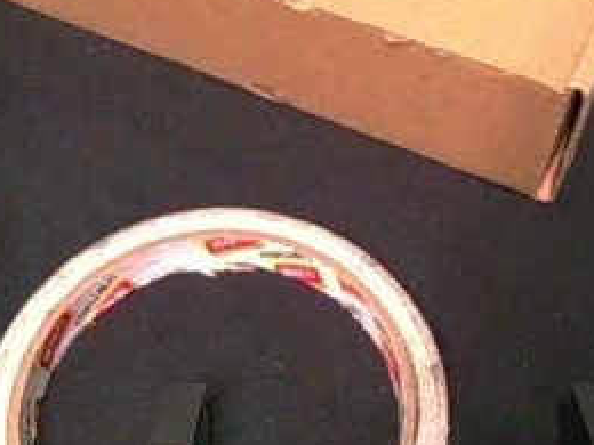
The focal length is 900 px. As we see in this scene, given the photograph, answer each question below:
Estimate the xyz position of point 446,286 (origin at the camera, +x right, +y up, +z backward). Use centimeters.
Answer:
(3.5, -1.5, -20.8)

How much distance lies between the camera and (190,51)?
0.799 feet

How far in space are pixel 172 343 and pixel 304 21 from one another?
80 mm

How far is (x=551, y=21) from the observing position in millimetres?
259

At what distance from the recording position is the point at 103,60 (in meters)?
0.254

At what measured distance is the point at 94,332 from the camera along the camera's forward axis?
0.671ft

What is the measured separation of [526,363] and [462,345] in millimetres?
14

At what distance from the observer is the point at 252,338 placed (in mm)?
202

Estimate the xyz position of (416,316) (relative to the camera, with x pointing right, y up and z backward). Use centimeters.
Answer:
(2.6, -2.0, -19.7)

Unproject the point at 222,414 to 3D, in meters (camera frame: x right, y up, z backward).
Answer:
(-0.015, -0.040, -0.192)

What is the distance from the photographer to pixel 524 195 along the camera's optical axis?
0.730 ft

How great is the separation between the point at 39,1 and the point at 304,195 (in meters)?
0.102

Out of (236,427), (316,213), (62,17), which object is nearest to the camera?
(236,427)

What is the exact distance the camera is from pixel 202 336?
0.203m

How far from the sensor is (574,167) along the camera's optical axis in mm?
227

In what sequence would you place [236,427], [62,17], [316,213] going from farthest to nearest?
[62,17], [316,213], [236,427]

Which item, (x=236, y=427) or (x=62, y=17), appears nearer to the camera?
(x=236, y=427)

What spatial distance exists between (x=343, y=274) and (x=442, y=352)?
0.028 m

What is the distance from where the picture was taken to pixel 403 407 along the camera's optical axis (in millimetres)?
188

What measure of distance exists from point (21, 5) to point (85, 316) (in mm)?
111

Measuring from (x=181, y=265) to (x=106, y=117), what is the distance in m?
0.053

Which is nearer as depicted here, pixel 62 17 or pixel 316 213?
pixel 316 213
